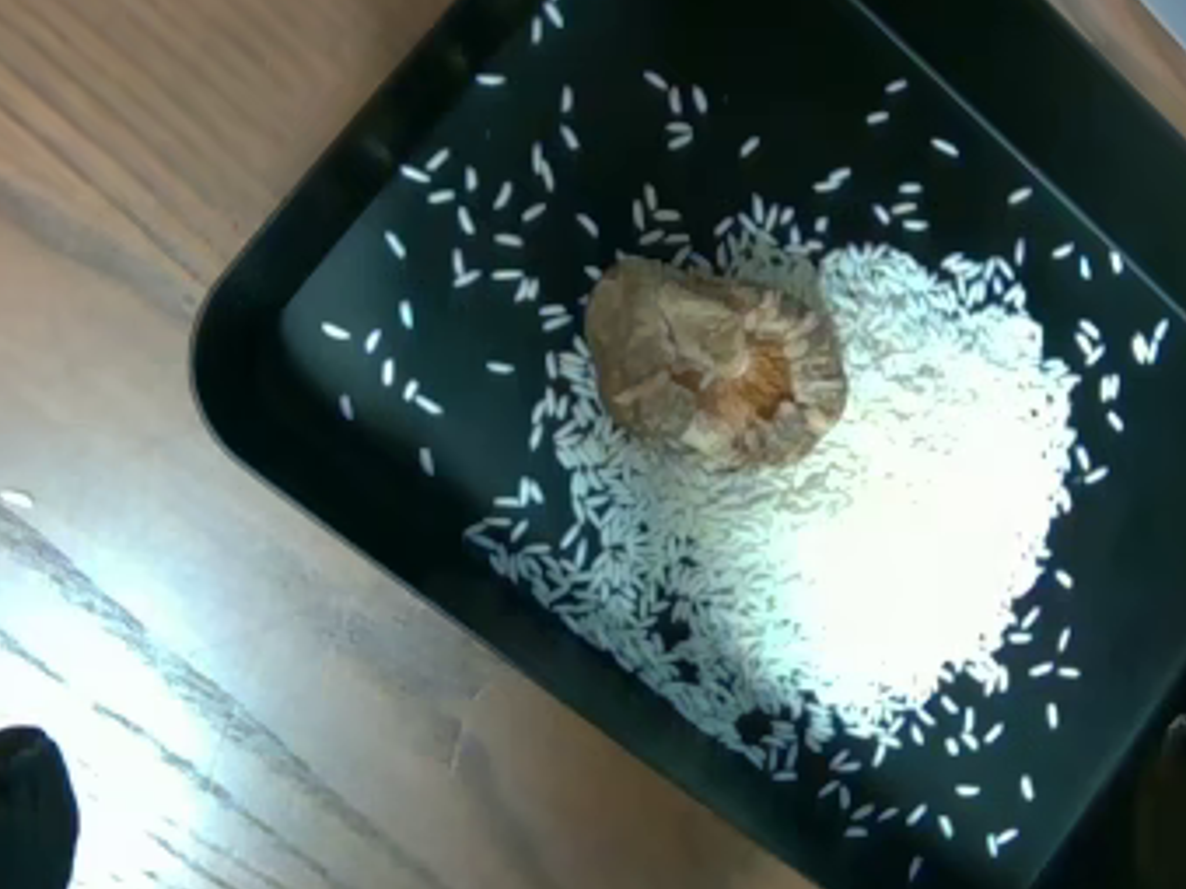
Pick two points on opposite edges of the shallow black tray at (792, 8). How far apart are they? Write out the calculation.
Actual size ≈ 19.5 cm
Edge pixels: (609, 730), (1119, 80)
Apparent size = sqrt((1119 - 609)^2 + (730 - 80)^2) = 826 px
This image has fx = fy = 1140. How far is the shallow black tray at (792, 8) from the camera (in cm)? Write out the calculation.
Distance from the camera = focal length * actual size / apparent size = 1140 * 19.5 / 826 = 26.9 cm
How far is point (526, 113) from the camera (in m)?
0.27
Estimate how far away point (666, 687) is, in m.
0.28
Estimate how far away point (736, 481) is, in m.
0.28
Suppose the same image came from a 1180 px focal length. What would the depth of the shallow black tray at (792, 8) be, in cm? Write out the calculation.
Distance from the camera = focal length * actual size / apparent size = 1180 * 19.5 / 826 = 27.9 cm
